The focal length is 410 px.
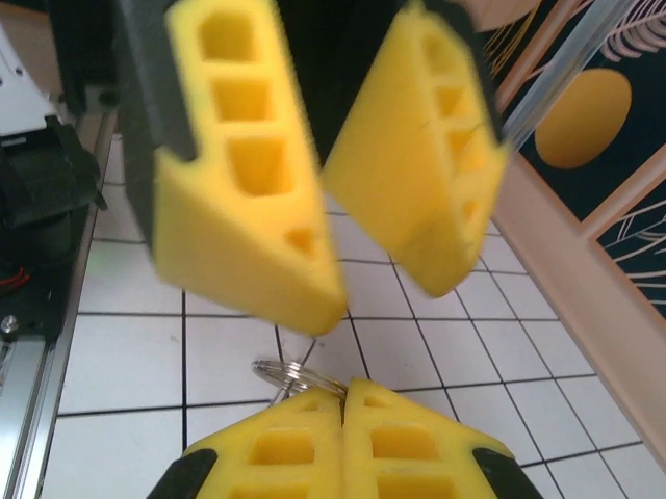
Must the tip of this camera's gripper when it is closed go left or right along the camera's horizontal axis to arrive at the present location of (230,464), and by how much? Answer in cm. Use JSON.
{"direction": "left", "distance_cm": 1.7}

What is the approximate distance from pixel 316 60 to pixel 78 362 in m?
0.36

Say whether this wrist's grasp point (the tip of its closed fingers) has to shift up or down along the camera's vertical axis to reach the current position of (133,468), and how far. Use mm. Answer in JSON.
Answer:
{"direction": "down", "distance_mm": 136}

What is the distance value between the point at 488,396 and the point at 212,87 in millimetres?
539

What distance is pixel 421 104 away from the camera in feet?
0.29

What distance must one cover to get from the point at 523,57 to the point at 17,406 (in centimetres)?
86.5

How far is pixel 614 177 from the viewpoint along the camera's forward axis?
673 mm

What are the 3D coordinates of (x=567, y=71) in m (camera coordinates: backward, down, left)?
(-0.744, -0.334, -0.430)

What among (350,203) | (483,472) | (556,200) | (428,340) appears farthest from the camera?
(556,200)

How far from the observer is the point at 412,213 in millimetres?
95

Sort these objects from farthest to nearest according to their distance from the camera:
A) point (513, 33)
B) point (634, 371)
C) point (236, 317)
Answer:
1. point (513, 33)
2. point (634, 371)
3. point (236, 317)

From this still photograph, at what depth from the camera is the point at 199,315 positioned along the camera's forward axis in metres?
0.44

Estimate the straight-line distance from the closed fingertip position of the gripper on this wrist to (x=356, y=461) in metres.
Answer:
0.03

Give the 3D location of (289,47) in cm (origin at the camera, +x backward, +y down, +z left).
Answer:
(-11.2, -5.7, 1.2)

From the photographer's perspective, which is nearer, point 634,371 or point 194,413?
point 194,413

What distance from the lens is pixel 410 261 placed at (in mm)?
98

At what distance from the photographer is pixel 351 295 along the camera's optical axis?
1.792 ft

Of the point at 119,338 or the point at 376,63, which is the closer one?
the point at 376,63

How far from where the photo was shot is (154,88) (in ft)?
0.20

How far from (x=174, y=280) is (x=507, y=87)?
0.84 meters

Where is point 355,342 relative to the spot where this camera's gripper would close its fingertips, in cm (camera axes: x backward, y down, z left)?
(-40.2, 7.2, -2.5)

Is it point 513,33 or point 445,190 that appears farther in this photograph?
point 513,33

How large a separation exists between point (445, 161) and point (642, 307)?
2.311 feet

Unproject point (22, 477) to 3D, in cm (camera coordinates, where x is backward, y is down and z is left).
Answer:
(-29.5, 16.2, 22.4)

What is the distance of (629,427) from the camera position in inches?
22.47

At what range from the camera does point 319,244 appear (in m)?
0.07
